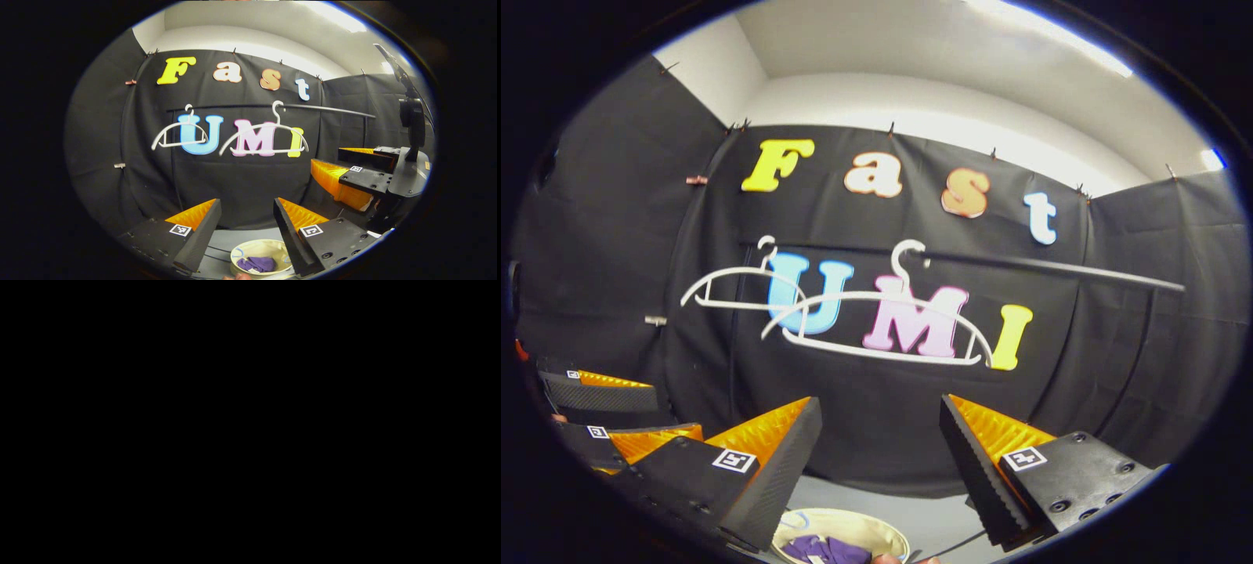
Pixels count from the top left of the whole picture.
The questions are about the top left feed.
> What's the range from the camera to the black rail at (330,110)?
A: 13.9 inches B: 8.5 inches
A
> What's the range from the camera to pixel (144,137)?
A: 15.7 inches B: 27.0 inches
B
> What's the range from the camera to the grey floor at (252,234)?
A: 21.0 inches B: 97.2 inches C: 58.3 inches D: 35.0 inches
D
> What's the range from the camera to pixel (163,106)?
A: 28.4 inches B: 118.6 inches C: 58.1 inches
A
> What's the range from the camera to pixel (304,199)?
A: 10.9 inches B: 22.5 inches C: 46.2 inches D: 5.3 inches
C
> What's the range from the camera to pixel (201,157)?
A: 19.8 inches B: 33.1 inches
B
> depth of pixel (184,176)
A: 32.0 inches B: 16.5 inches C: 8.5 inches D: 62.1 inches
A
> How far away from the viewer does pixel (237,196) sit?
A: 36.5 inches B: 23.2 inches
A
